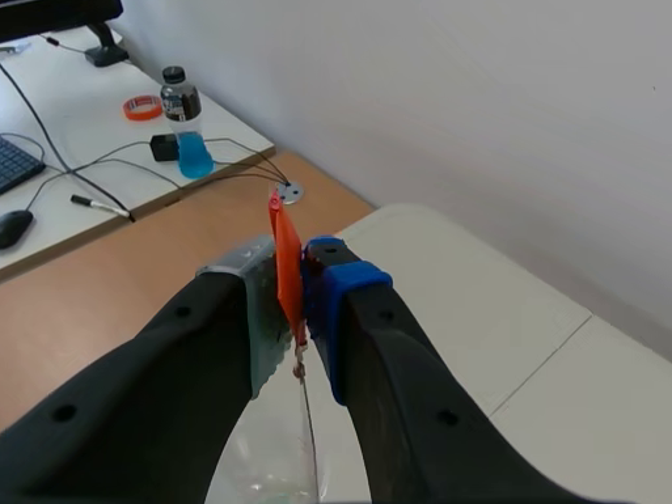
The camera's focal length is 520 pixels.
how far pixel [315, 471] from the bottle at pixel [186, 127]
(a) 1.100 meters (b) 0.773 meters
b
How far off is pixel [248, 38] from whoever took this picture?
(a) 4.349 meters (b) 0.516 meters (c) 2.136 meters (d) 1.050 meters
d
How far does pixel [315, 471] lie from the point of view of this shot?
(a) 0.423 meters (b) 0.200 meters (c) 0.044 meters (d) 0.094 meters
a
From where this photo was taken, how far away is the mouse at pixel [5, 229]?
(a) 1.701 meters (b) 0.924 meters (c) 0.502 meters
b
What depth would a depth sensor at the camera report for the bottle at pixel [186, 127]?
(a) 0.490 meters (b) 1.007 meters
b
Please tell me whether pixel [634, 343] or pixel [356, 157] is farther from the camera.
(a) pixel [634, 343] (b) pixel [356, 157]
b
